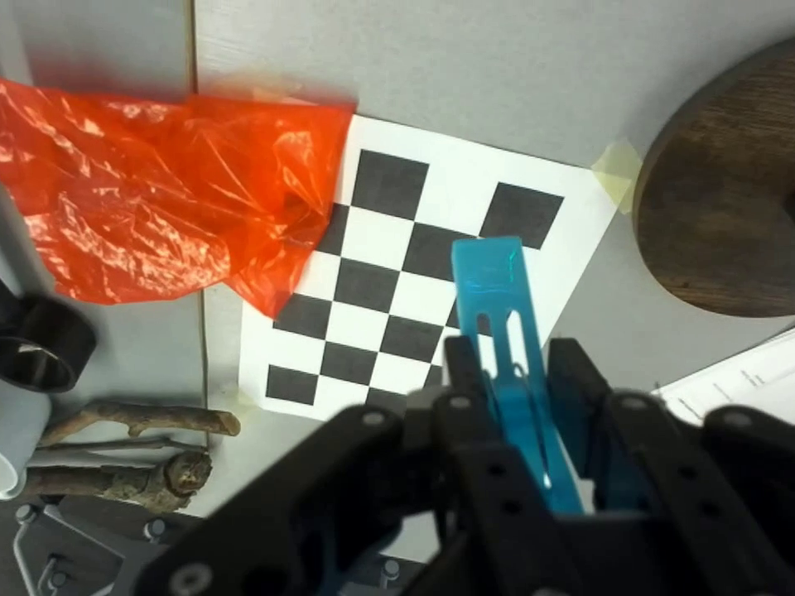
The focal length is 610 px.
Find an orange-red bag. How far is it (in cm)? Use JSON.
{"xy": [174, 195], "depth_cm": 35.3}
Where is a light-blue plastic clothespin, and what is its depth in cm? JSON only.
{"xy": [487, 259], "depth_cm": 18.1}
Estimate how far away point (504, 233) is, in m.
0.374
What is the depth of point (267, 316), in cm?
44.7
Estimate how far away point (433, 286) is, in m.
0.409
